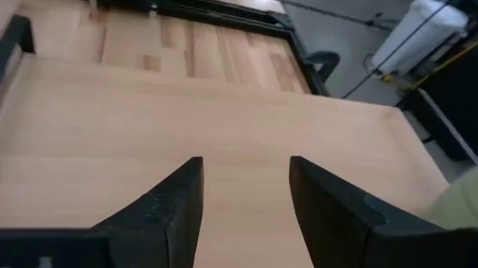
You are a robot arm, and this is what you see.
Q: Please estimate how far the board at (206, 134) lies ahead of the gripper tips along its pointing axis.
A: about 4.9 in
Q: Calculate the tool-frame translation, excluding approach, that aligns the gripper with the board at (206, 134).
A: left by 1.0 in, down by 1.6 in
